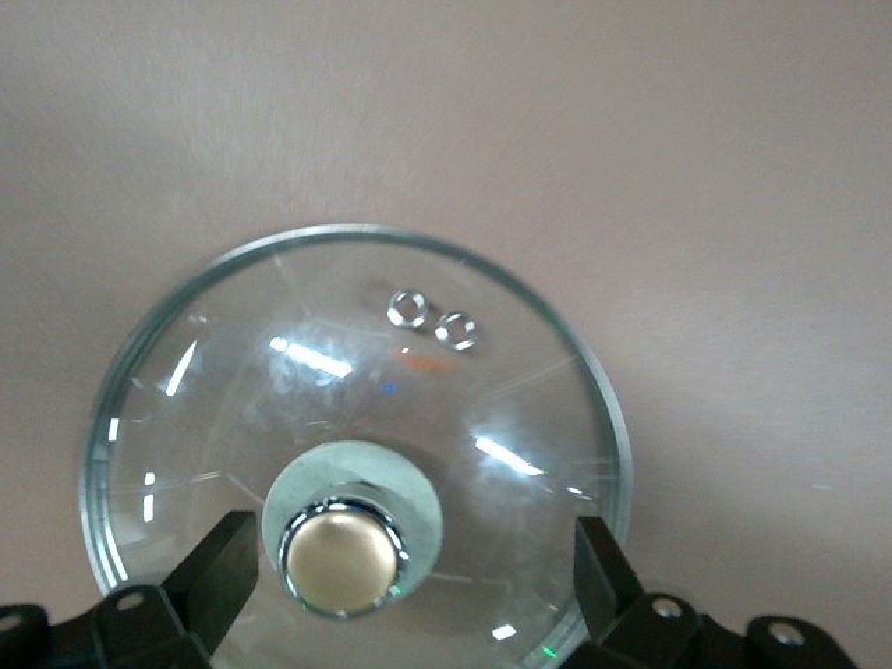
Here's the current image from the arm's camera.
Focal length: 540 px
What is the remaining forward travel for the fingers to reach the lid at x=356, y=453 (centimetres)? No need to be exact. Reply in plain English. It's 5 cm.
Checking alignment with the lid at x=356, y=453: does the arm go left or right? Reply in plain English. Should be left.
